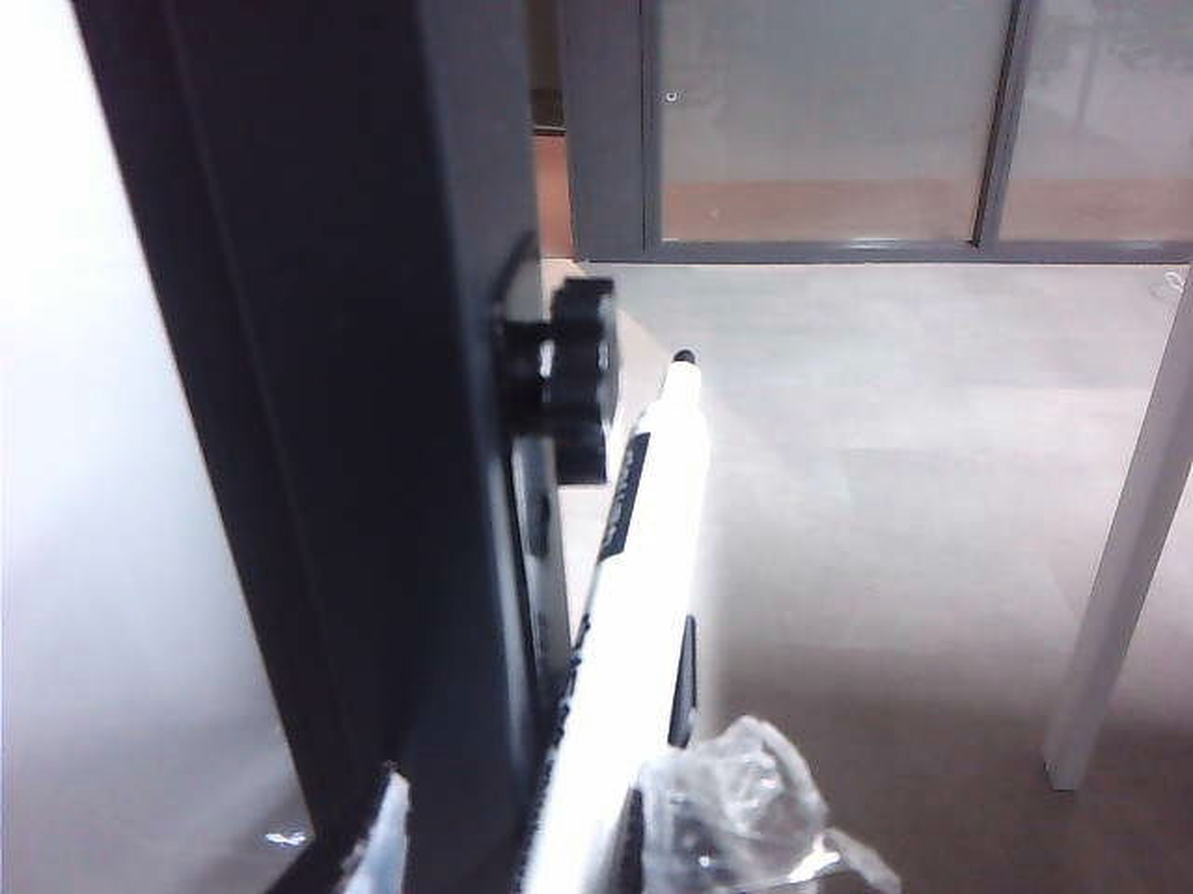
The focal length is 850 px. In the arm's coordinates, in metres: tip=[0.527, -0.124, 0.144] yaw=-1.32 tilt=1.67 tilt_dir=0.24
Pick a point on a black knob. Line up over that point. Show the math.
Black knob: pixel (569, 371)
Spot straight below the gripper: (527, 773)
Gap right in the image ≈ 0.007 m
Gap up in the image ≈ 0.011 m
Image right, in the arm's axes = (cos(yaw), sin(yaw)) = (cos(-1.32), sin(-1.32)) = (0.248, -0.969)
Image up, in the arm's axes = (-sin(yaw), cos(yaw)) = (0.969, 0.248)
Move = gap right · image right + gap up · image up = 0.007 · (0.248, -0.969) + 0.011 · (0.969, 0.248) = (0.012, -0.004) m
Goal = tip + move = (0.527, -0.124) + (0.012, -0.004) = (0.539, -0.128) m
Distance to move = √(0.012² + (-0.004)²) = 0.013 m
Lined up before the move (within 0.02 m)? 0.013 < 0.02, so yes
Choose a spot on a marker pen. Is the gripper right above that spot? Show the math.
Marker pen: pixel (634, 561)
Spot straight below the gripper: (527, 773)
Gap right in the image ≈ 0.012 m
Gap up in the image ≈ 0.043 m
Image right, in the arm's axes = (cos(yaw), sin(yaw)) = (cos(-1.32), sin(-1.32)) = (0.248, -0.969)
Image up, in the arm's axes = (-sin(yaw), cos(yaw)) = (0.969, 0.248)
Move = gap right · image right + gap up · image up = 0.012 · (0.248, -0.969) + 0.043 · (0.969, 0.248) = (0.045, -0.001) m
Goal = tip + move = (0.527, -0.124) + (0.045, -0.001) = (0.572, -0.125) m
Distance to move = √(0.045² + (-0.001)²) = 0.045 m
Lined up (within 0.02 m)? 0.045 ≥ 0.02, so no
